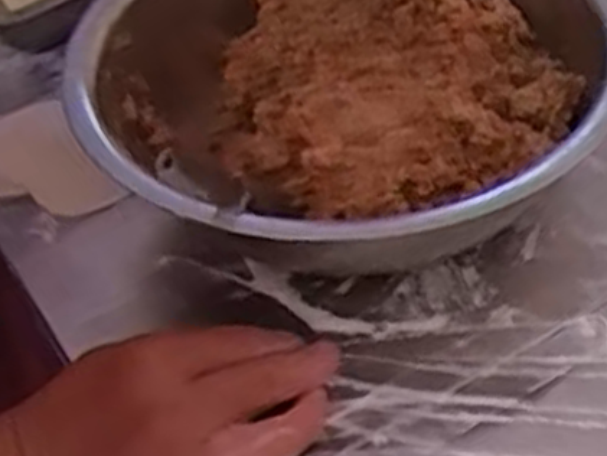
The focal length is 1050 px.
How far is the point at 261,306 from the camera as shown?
0.55 m

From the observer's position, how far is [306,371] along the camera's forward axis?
482 mm

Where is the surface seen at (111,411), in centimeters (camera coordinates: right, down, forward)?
(-7.7, 7.6, 44.4)

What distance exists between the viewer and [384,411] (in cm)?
48.7

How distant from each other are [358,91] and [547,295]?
141mm

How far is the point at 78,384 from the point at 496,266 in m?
0.22

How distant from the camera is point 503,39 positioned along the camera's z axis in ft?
1.89

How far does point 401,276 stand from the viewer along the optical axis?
54.0cm

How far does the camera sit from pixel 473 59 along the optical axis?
0.54 metres

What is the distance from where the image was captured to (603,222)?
0.56m

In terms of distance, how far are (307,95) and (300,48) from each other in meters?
0.05

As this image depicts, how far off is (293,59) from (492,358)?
199 millimetres

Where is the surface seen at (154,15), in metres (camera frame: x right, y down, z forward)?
(-0.082, -0.121, 0.639)

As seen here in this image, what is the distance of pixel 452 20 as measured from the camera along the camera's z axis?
21.29 inches

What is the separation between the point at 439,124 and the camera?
1.724ft

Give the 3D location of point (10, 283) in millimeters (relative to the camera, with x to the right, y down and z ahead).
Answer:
(-165, 34, 640)
